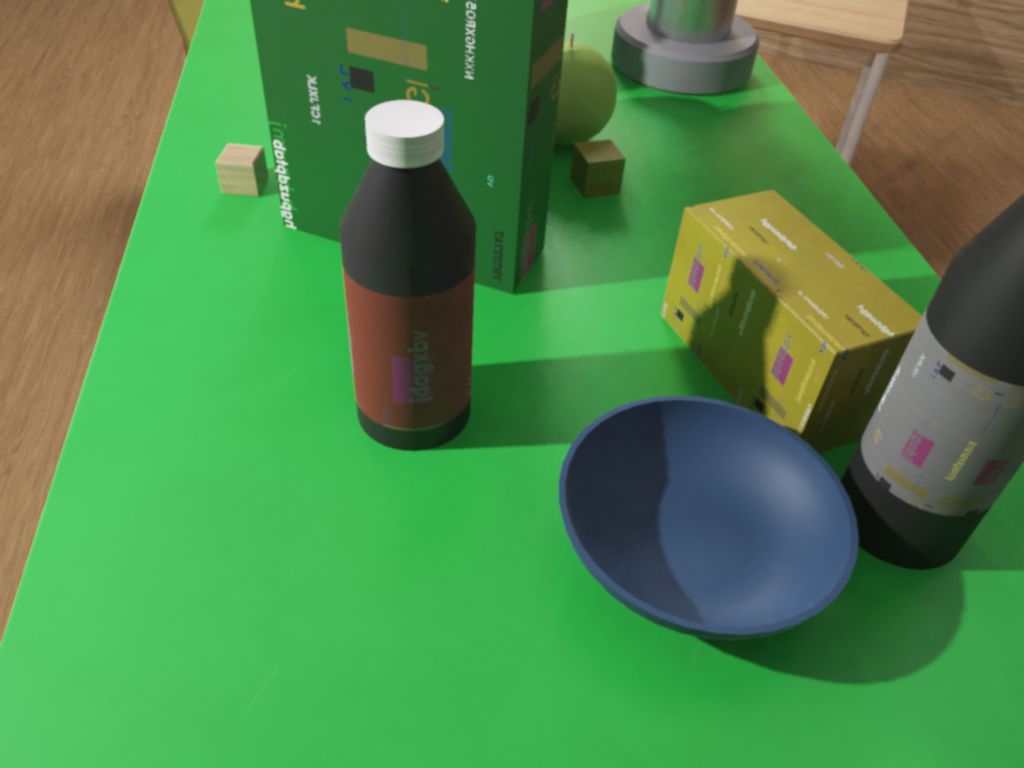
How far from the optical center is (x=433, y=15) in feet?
1.385

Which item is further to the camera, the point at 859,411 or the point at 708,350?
the point at 708,350

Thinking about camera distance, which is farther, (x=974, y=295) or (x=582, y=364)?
(x=582, y=364)

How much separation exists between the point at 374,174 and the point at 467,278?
0.060m

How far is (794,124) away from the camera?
2.304ft

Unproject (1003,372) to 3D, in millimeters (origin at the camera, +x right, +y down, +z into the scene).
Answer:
(177, -4, 309)

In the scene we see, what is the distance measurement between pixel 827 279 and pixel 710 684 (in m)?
0.202

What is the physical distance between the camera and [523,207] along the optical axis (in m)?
0.483

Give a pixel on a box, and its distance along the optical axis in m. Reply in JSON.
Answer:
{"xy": [785, 317], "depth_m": 0.405}

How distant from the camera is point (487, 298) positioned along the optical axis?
51.5 centimetres

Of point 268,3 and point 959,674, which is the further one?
point 268,3

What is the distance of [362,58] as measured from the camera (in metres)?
0.453

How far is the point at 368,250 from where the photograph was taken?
347 mm

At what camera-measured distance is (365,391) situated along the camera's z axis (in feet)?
1.333

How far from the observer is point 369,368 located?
1.288ft

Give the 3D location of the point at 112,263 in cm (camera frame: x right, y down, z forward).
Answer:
(-85.4, -25.7, 183.1)

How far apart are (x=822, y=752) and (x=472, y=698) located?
13.5 cm

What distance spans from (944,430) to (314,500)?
27.1 centimetres
